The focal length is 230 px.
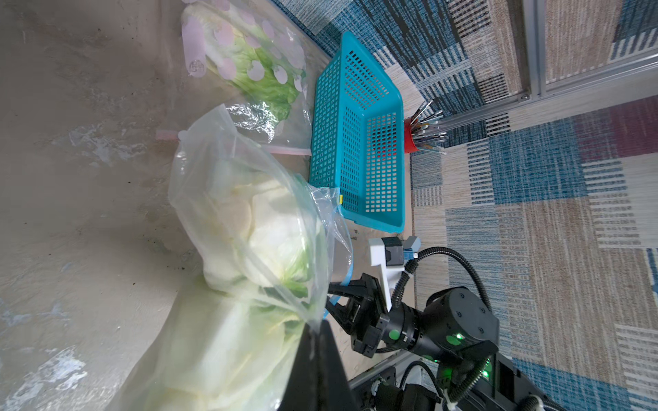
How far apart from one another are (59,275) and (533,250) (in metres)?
0.943

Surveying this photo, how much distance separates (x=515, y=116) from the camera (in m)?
0.707

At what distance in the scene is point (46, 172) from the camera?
0.727 feet

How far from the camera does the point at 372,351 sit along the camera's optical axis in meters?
0.310

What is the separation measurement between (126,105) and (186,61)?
89mm

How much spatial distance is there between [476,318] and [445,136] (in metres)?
0.490

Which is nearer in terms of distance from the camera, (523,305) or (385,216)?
(385,216)

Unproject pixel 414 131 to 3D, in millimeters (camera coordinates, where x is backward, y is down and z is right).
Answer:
(-606, -168, 254)

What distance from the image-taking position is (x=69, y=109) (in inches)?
9.32

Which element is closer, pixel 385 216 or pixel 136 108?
pixel 136 108

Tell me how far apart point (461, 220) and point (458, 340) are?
587 mm

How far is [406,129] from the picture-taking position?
622 millimetres

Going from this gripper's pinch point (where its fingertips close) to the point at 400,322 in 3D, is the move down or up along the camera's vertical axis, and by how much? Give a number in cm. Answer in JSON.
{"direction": "down", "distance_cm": 10.8}

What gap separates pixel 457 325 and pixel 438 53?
597 millimetres

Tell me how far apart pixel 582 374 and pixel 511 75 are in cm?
71.7

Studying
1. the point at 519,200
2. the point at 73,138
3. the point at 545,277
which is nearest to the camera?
the point at 73,138

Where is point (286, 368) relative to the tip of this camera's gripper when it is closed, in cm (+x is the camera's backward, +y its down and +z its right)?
(-3.0, 3.6, -1.7)

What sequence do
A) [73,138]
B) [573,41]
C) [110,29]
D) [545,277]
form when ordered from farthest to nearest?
[545,277] > [573,41] > [110,29] > [73,138]

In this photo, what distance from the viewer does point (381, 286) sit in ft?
1.040

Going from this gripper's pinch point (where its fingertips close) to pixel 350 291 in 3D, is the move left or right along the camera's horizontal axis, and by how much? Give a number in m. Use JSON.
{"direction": "right", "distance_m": 0.044}

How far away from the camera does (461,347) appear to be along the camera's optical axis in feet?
0.937

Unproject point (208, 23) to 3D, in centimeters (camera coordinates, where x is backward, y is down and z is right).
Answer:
(-28.8, -20.6, -13.7)

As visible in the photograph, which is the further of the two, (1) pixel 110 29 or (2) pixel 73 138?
(1) pixel 110 29

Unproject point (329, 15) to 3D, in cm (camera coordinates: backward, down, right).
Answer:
(-51.2, -38.3, 2.5)

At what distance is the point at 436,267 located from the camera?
78.3 cm

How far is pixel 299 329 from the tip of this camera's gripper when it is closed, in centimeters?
3.2

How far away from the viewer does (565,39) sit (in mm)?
515
